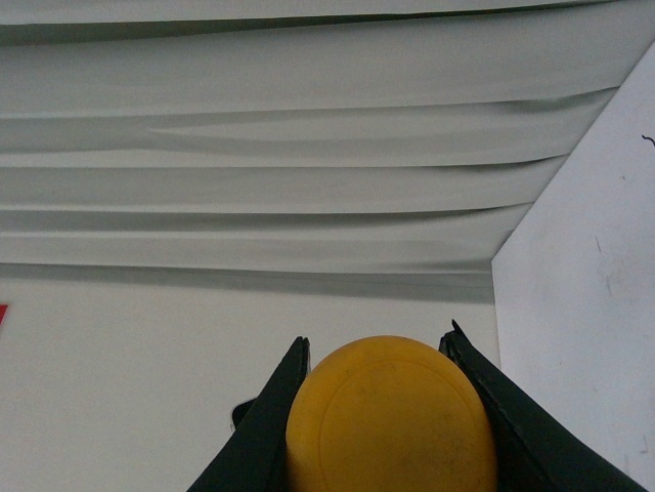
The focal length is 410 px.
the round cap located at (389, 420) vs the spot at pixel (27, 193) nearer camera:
the round cap located at (389, 420)
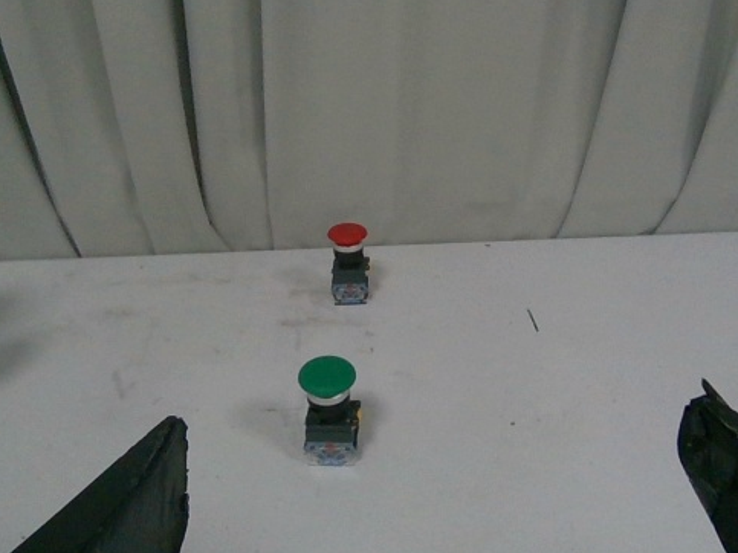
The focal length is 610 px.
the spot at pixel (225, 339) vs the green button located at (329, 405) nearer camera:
the green button located at (329, 405)
